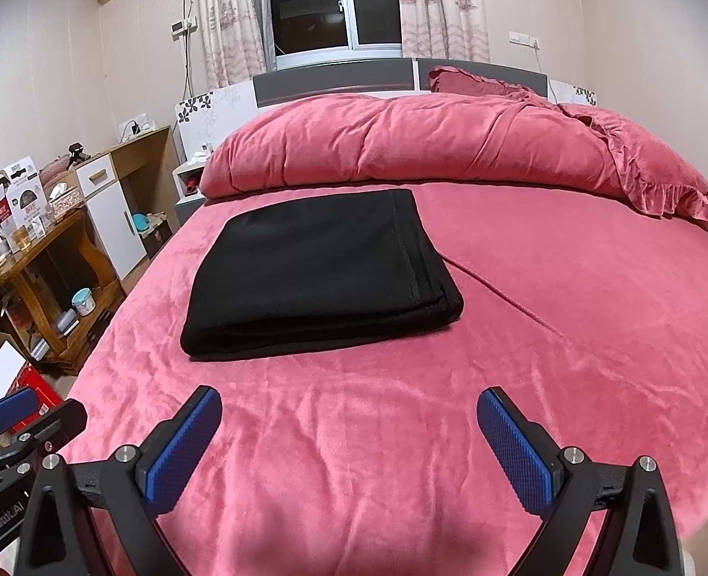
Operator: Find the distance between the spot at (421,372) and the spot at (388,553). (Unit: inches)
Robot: 6.6 inches.
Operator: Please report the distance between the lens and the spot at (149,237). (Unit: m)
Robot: 1.600 metres.
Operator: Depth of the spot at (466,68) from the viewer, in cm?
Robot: 142.6 centimetres.
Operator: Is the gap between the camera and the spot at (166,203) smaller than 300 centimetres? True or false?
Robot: True.
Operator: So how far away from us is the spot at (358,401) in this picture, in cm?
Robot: 26.2 centimetres.
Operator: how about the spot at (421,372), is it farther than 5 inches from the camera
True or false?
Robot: True.
